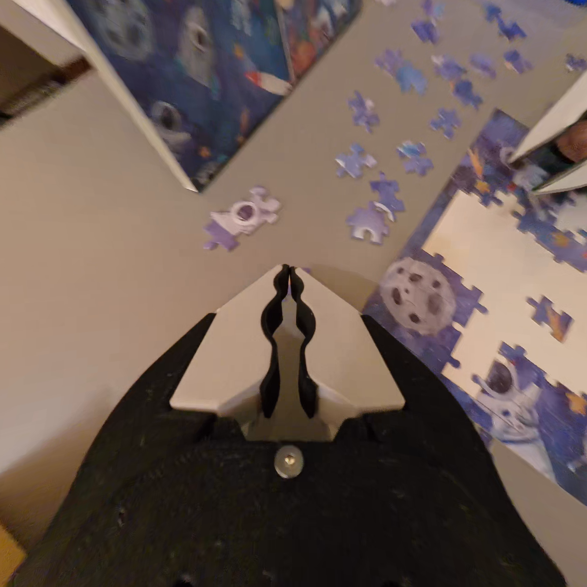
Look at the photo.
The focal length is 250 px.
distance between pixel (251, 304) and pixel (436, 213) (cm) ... 21
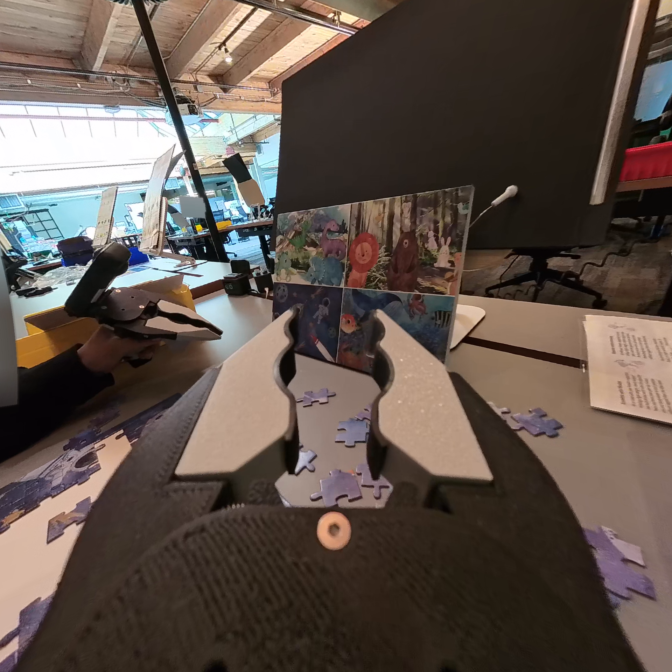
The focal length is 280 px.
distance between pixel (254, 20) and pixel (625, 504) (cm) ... 602
